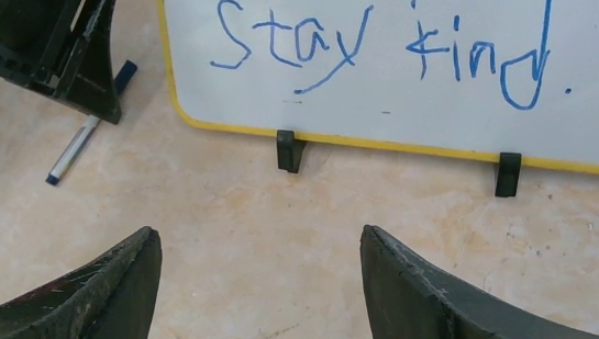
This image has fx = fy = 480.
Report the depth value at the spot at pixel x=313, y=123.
about 0.357 m
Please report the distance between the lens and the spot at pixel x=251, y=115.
about 0.370 m
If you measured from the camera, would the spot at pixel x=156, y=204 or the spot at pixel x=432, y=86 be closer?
the spot at pixel x=432, y=86
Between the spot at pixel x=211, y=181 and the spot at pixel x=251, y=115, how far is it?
about 0.065 m
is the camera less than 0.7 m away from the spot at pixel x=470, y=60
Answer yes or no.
yes
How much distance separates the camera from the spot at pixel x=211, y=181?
about 0.389 m
